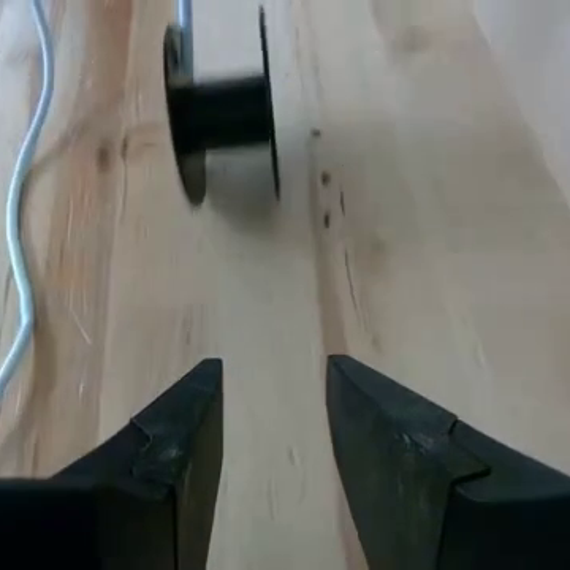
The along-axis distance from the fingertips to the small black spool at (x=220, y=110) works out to 11 cm.
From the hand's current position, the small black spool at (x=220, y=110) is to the left.
